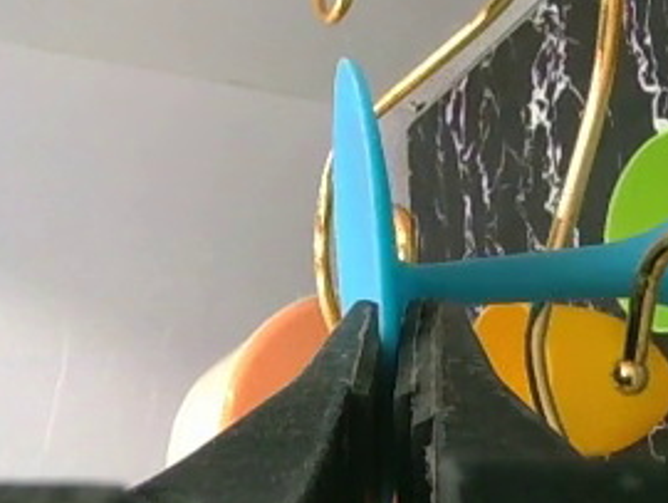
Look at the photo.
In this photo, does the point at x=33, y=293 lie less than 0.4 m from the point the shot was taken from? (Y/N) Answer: N
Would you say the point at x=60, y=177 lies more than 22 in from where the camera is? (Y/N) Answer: Y
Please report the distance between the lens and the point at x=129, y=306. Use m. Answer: Around 0.907 m
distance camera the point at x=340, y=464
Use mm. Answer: Around 87 mm
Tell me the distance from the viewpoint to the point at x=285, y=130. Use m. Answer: Around 1.019 m
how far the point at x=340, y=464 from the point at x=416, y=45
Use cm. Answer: Around 88.0 cm
